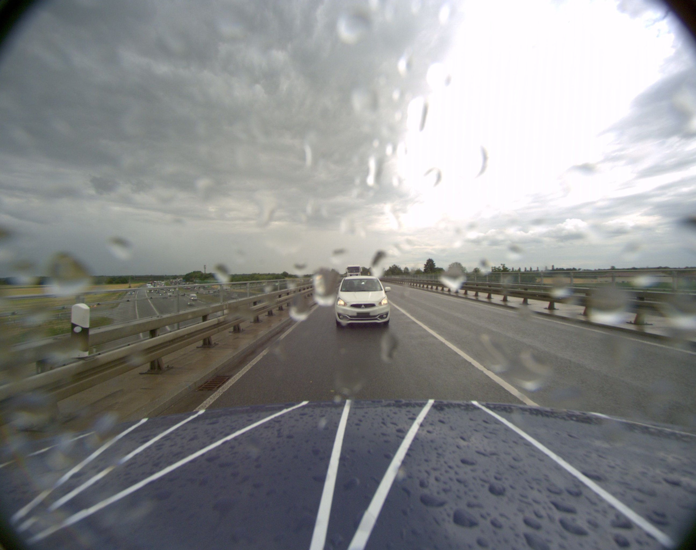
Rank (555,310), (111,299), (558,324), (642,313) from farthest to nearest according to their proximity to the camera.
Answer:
(555,310) → (558,324) → (642,313) → (111,299)

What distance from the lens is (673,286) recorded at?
25.6 feet

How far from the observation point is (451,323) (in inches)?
310

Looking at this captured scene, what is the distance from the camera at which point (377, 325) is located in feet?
25.7

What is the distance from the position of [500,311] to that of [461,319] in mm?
2546

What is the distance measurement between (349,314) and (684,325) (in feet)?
23.2

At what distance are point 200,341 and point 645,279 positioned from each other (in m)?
13.9

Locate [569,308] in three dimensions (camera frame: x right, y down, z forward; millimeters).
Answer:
(6897, 954, 7671)

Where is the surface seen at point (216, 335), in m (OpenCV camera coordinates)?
(-2.78, 1.20, 5.10)

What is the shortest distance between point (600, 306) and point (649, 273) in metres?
3.90

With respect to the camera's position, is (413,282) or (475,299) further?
(413,282)

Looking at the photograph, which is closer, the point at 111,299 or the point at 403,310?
the point at 111,299

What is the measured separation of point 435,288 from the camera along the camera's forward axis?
22.9 meters

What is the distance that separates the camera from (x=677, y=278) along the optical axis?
7885mm

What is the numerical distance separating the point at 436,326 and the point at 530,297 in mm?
4925

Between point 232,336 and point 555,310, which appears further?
point 555,310

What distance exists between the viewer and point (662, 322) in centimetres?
534

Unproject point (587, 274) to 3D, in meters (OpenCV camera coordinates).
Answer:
(10.41, -0.16, 10.69)

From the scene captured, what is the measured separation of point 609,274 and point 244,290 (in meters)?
14.4

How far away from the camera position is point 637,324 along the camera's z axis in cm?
601

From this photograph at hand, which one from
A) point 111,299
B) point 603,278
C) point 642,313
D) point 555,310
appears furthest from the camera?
point 603,278

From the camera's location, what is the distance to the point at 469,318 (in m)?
8.56

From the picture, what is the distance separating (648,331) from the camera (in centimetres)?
591
